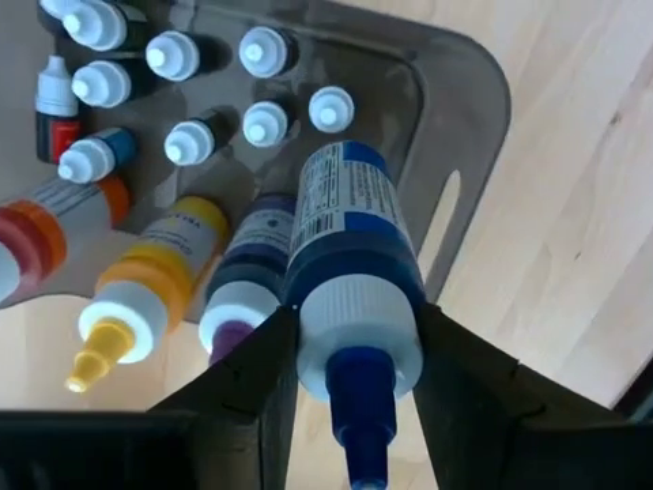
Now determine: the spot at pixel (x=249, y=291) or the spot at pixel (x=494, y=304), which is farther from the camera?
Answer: spot at pixel (x=494, y=304)
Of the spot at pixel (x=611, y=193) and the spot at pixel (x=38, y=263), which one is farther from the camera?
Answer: spot at pixel (x=611, y=193)
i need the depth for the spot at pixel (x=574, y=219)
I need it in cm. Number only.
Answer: 23.8
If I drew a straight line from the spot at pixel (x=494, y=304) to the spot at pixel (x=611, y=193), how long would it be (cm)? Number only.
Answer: 8.2
